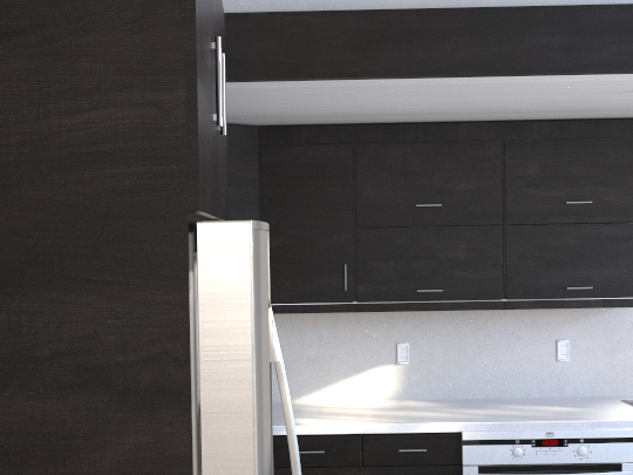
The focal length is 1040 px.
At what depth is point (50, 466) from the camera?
1.11 metres

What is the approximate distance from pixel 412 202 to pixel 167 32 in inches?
158

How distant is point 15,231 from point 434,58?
2104 millimetres

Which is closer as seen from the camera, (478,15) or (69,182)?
(69,182)

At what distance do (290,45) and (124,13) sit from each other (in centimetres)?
193

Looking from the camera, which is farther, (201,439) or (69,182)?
(201,439)

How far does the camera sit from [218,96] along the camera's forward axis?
1.45 metres

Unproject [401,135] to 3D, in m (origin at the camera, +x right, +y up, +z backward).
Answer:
(0.41, 0.49, -5.06)

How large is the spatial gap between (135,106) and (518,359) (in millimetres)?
4555

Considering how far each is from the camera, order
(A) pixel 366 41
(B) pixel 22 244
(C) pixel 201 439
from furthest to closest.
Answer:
(A) pixel 366 41 > (C) pixel 201 439 > (B) pixel 22 244

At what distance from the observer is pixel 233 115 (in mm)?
4610

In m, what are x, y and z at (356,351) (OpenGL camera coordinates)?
(0.21, -0.59, -5.39)

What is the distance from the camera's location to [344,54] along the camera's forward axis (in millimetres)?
3024

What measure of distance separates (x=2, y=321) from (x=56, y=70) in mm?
276

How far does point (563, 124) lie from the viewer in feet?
16.7

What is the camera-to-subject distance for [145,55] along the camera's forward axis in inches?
43.8

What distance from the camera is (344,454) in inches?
186

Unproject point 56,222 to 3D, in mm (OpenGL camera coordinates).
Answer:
(-280, 17, -1107)

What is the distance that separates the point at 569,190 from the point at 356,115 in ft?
3.75

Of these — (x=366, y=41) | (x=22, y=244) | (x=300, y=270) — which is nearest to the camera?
(x=22, y=244)

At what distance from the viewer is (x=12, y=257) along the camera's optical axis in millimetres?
1104

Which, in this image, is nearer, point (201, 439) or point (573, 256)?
point (201, 439)

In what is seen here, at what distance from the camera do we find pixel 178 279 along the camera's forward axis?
1113 mm
